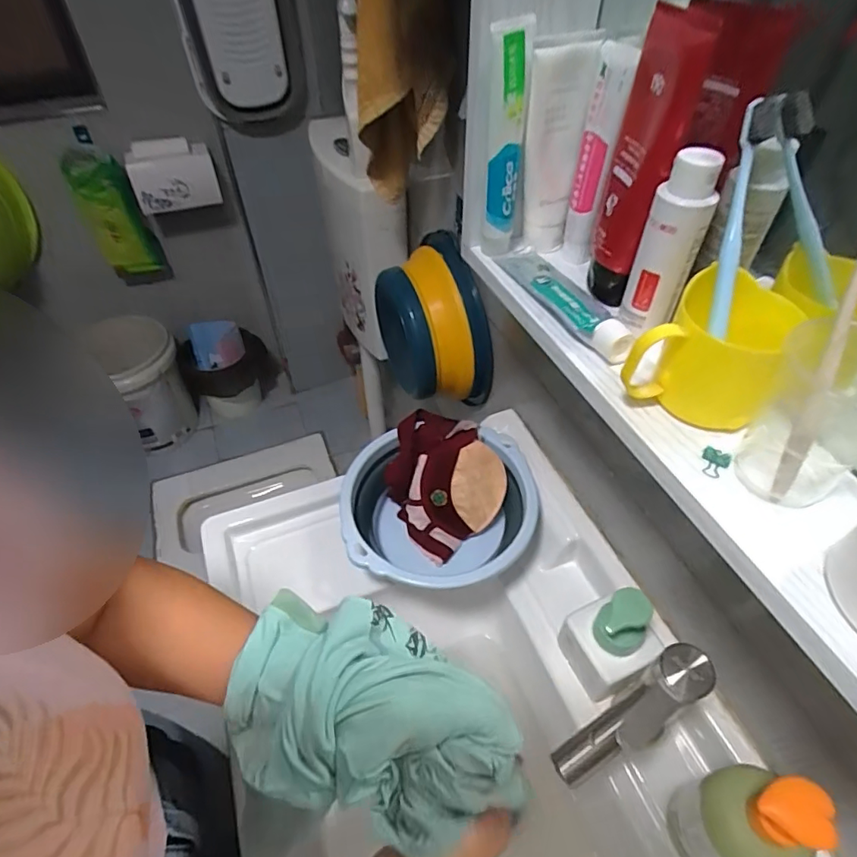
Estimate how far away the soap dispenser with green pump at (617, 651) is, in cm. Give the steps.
Endpoints: (567, 661), (654, 610)
Real size: about 10.0 cm
Size in pixels = sqrt((654 - 567)^2 + (661 - 610)^2) = 101 px
Focal length: about 520 px
Distance = focal length * real size / size in pixels = 520 * 10.0 / 101 = 51.5 cm
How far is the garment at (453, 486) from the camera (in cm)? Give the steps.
Endpoints: (401, 420), (490, 525)
Real size: about 17.8 cm
Size in pixels = sqrt((490 - 401)^2 + (525 - 420)^2) = 138 px
Distance = focal length * real size / size in pixels = 520 * 17.8 / 138 = 67.1 cm
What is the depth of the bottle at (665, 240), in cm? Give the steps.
Endpoints: (703, 147), (637, 333)
Real size: about 13.4 cm
Size in pixels = sqrt((703 - 637)^2 + (333 - 147)^2) = 197 px
Distance = focal length * real size / size in pixels = 520 * 13.4 / 197 = 35.4 cm
